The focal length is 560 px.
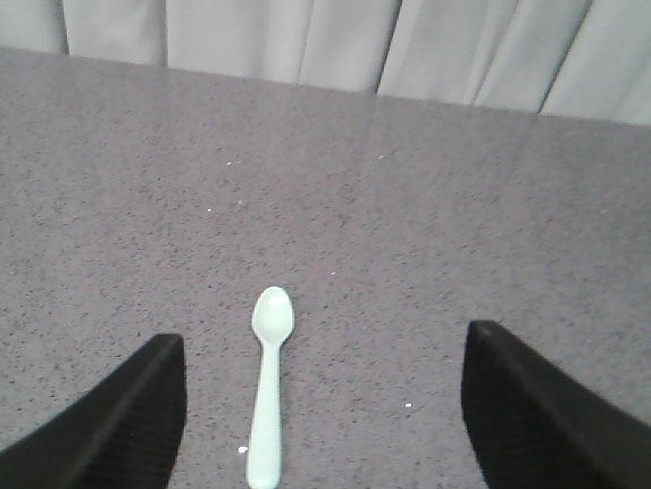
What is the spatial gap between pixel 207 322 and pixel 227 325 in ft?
0.05

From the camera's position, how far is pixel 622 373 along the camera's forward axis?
1.540 feet

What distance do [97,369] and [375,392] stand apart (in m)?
0.20

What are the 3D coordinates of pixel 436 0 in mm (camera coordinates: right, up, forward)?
(130, 285, 650)

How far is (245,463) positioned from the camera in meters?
0.37

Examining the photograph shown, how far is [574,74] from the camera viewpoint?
72.4 centimetres

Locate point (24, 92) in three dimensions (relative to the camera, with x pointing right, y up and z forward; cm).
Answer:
(-33.0, 16.7, 61.3)

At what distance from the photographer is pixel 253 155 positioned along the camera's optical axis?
23.50 inches

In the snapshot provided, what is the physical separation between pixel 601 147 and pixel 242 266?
0.51 meters

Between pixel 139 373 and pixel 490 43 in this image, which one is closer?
pixel 139 373

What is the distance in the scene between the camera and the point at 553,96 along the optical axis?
2.457 feet

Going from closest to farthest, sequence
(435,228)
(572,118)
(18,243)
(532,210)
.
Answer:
1. (18,243)
2. (435,228)
3. (532,210)
4. (572,118)

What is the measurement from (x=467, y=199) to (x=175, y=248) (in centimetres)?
30.8

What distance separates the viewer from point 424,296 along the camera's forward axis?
1.622ft

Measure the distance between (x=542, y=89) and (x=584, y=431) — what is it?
74.7 centimetres

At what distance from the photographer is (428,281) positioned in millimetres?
508

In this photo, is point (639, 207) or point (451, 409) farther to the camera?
point (639, 207)

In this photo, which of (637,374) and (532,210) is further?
(532,210)

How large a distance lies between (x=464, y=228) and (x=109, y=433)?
1.703 feet

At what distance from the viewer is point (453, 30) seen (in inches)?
26.92

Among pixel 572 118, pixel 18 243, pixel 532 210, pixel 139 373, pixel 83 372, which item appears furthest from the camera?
pixel 572 118

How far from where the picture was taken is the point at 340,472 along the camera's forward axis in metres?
0.38

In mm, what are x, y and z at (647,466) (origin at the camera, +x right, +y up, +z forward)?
(40, -27, 71)
